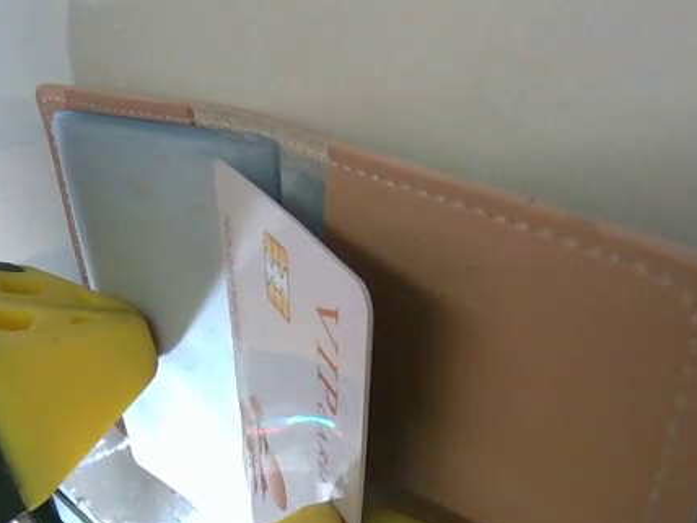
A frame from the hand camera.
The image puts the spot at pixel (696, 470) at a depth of 0.075 metres.
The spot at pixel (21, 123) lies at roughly 0.185 metres from the camera.
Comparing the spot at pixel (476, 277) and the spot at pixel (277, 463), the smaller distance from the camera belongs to the spot at pixel (476, 277).
